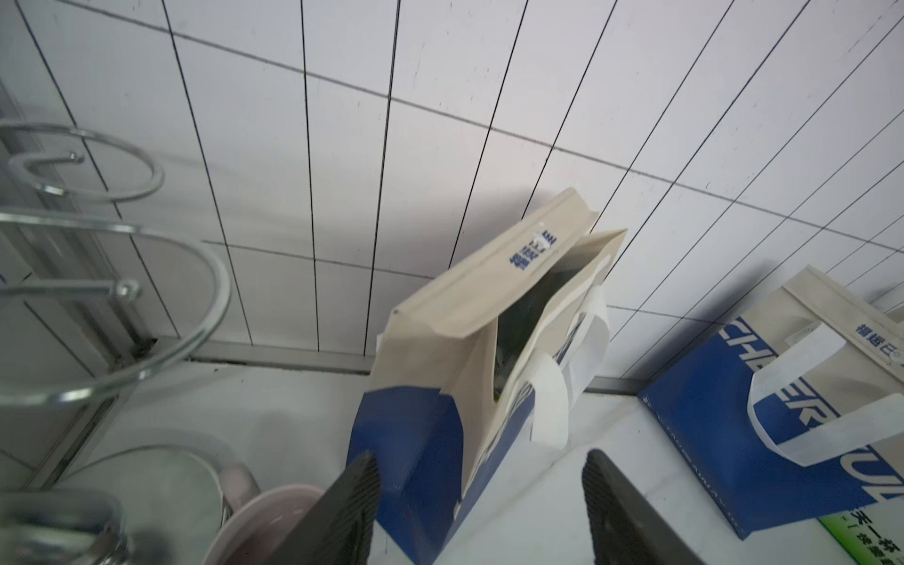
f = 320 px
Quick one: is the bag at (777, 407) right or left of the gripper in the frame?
right
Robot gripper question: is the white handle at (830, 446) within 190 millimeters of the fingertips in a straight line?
no
